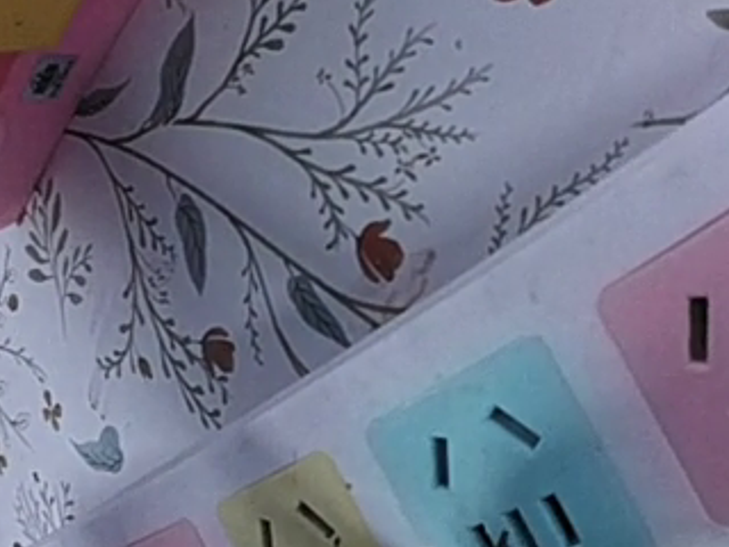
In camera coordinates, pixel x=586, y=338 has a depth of 92 millimeters.
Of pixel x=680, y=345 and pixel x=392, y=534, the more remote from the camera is pixel x=392, y=534.
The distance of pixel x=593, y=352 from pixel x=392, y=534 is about 44 millimeters.
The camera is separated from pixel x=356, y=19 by 147 millimeters.
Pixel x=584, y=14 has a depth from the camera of 118 millimeters.
